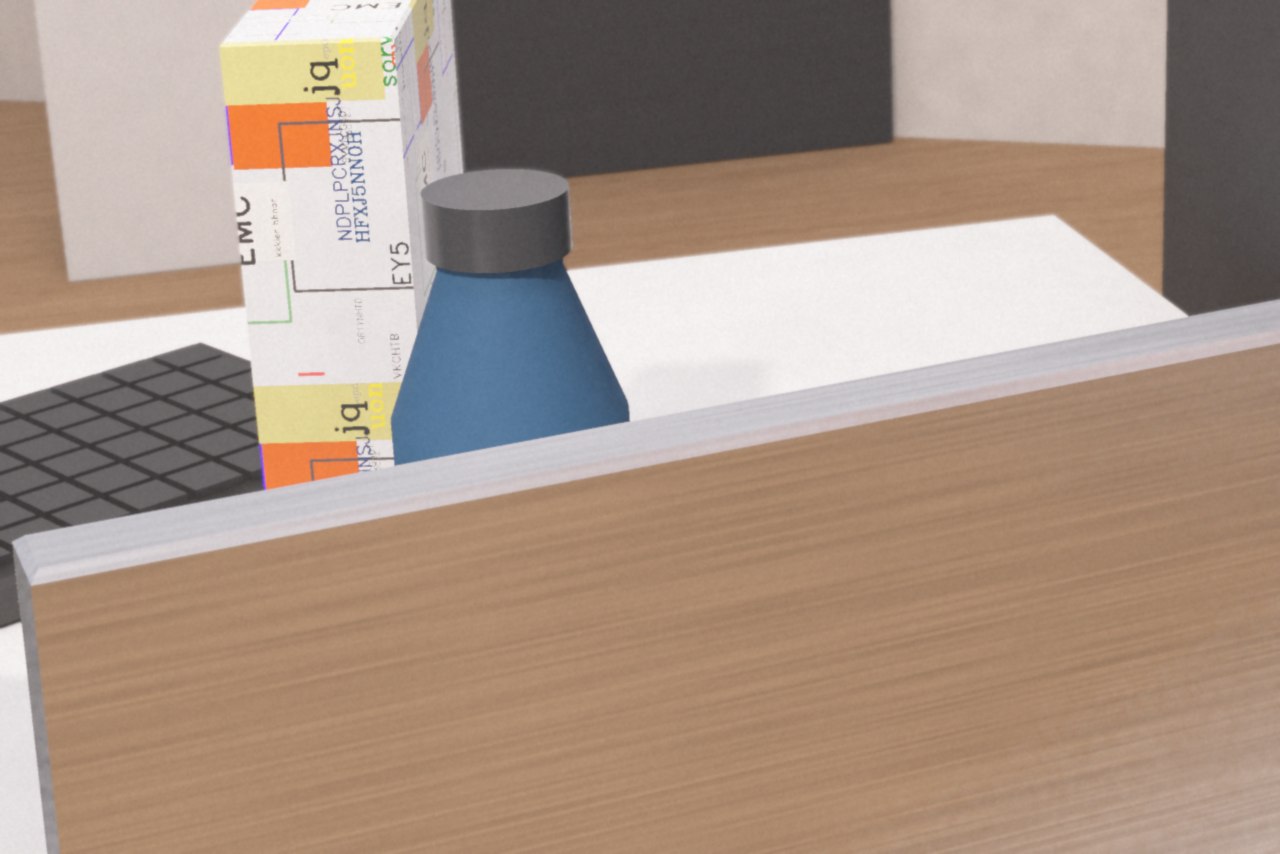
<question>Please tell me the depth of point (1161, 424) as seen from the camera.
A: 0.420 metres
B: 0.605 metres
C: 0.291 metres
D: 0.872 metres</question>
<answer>C: 0.291 metres</answer>
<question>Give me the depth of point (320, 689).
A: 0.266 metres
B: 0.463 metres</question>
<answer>A: 0.266 metres</answer>
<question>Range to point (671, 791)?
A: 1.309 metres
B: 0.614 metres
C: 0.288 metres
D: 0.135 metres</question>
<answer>C: 0.288 metres</answer>
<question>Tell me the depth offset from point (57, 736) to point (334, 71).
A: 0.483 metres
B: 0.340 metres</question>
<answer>B: 0.340 metres</answer>
